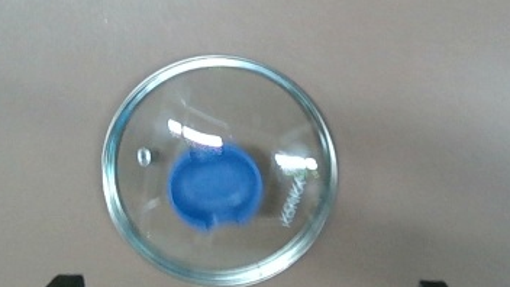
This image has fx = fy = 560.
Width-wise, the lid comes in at 0.172 m.
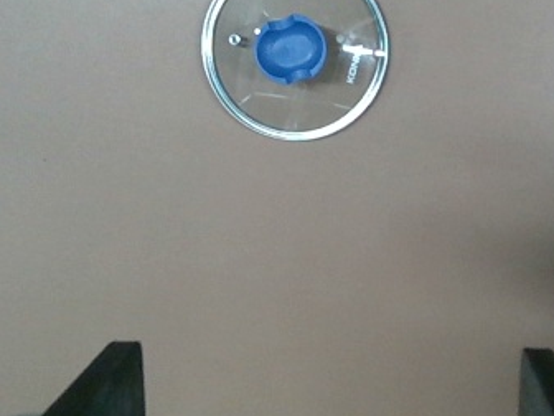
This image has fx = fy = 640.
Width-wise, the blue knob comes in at 0.062 m.
